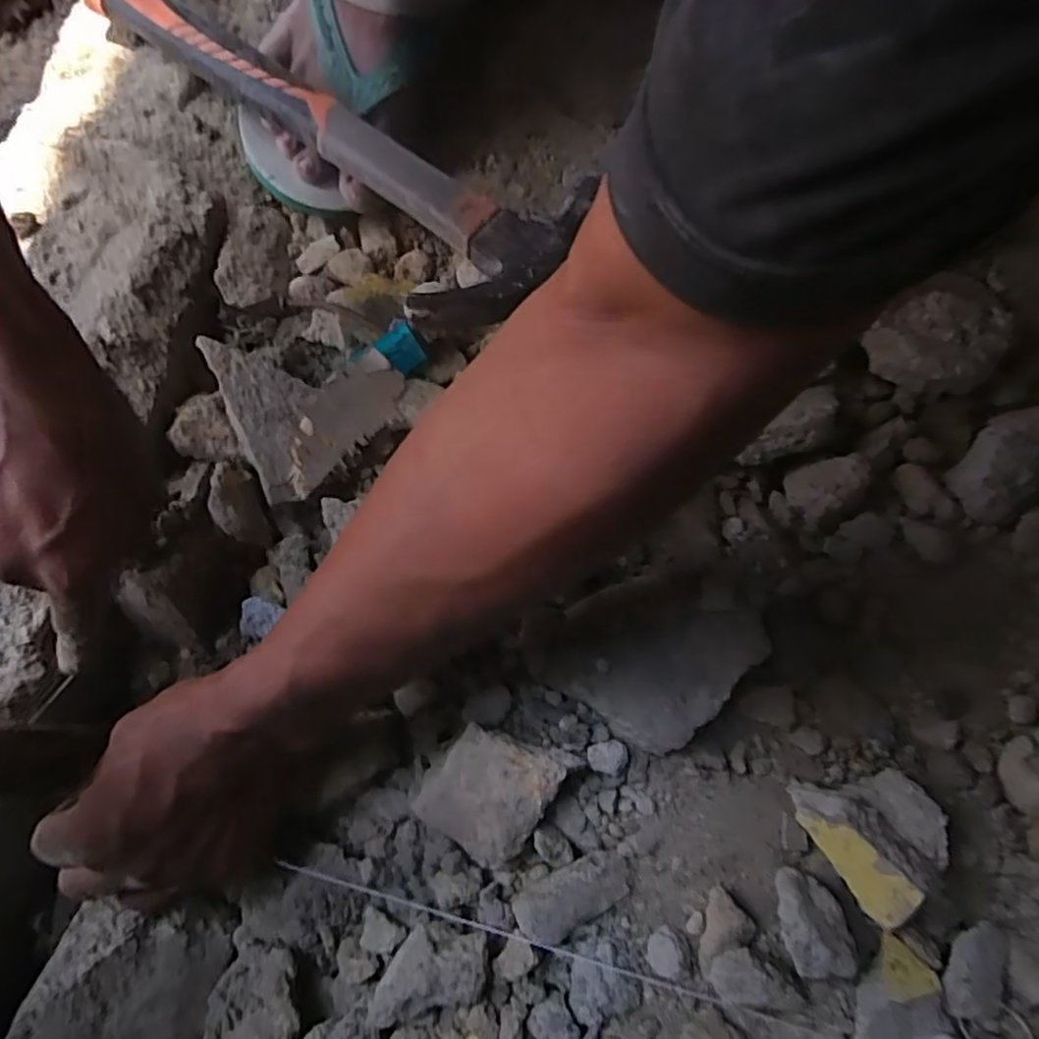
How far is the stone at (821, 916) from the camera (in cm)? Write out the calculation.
Edges: (788, 866), (833, 980)
Actual size ≈ 5.2 cm
Apparent size = √((833 − 788)² + (980 − 866)²) = 123 px
Focal length ≈ 670 px
Depth = focal length × actual size / apparent size = 670 × 5.2 / 123 = 28.3 cm
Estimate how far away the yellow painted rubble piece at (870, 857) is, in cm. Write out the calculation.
Edges: (793, 781), (899, 928)
Actual size ≈ 8.1 cm
Apparent size = √((899 − 793)² + (928 − 781)²) = 181 px
Depth = focal length × actual size / apparent size = 670 × 8.1 / 181 = 30.0 cm
